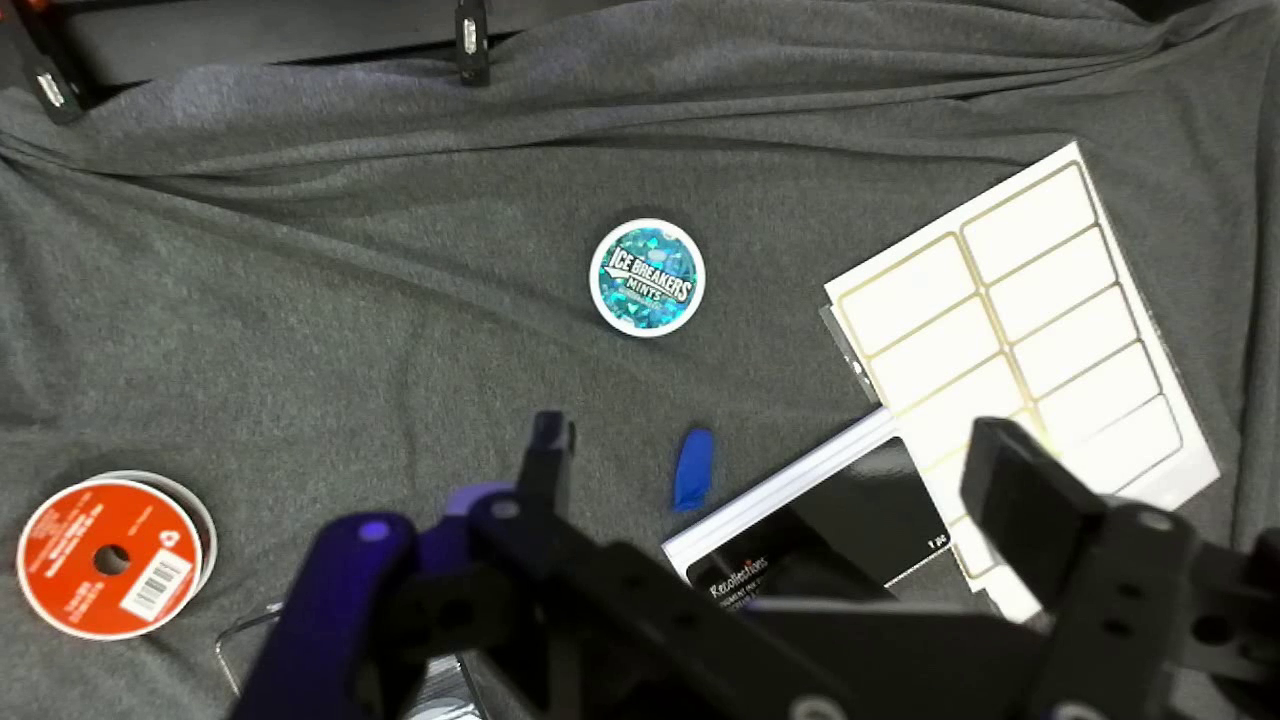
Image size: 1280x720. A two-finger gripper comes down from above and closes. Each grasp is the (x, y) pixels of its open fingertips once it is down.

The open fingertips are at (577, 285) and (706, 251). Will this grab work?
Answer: Yes

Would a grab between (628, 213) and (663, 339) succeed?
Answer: Yes

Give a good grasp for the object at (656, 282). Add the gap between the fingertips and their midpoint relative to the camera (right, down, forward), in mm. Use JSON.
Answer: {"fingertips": [[630, 345], [658, 212]], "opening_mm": 90, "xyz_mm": [2, -56, 488]}

